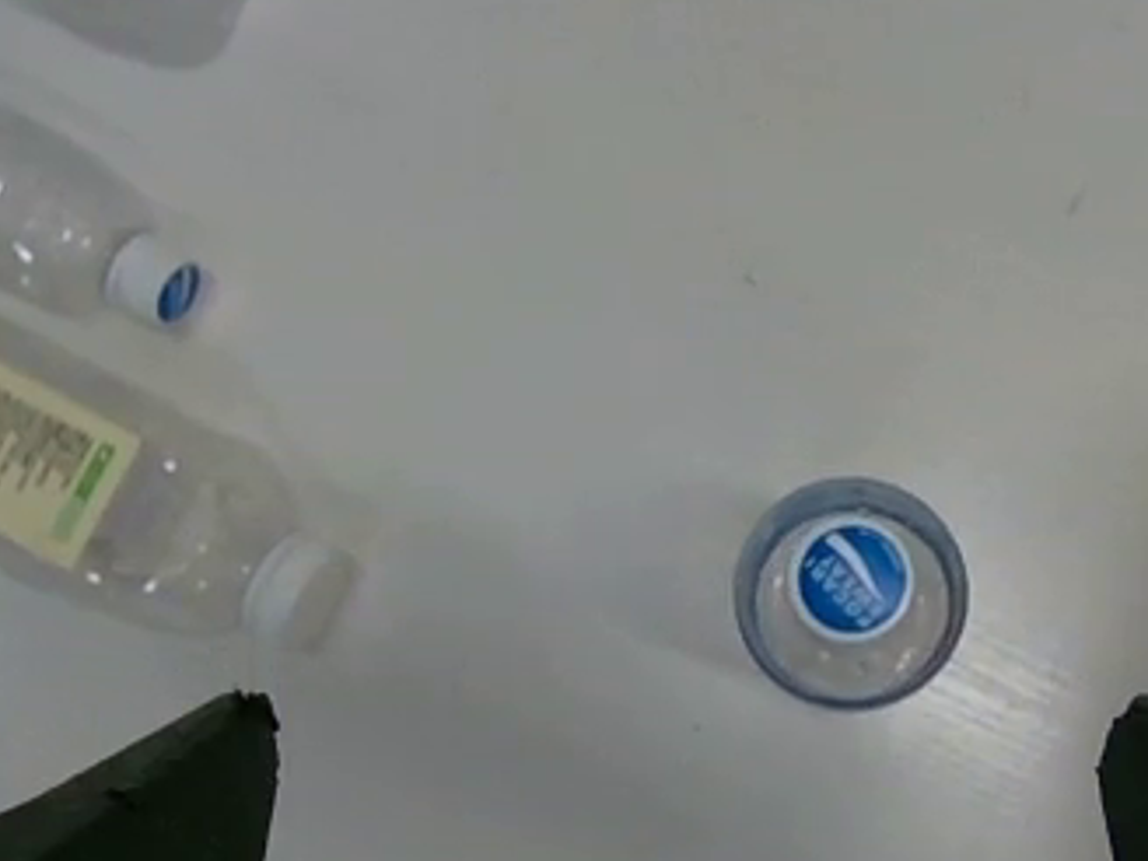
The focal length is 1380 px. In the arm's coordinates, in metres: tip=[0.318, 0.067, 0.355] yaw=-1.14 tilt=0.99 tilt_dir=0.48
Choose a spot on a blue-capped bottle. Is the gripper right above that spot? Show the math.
Blue-capped bottle: pixel (852, 575)
Spot straight below the gripper: (780, 713)
Error right in the picture ≈ 0.022 m
Error up in the picture ≈ 0.031 m
Picture right, in the arm's axes = (cos(yaw), sin(yaw)) = (cos(-1.14), sin(-1.14)) = (0.418, -0.909)
Picture up, in the arm's axes = (-sin(yaw), cos(yaw)) = (0.909, 0.418)
Move = error right · picture right + error up · picture up = 0.022 · (0.418, -0.909) + 0.031 · (0.909, 0.418) = (0.037, -0.007) m
Target = tip + move = (0.318, 0.067) + (0.037, -0.007) = (0.355, 0.060) m
Distance to move = √(0.037² + (-0.007)²) = 0.038 m
Lined up (within 0.02 m)? 0.038 ≥ 0.02, so no
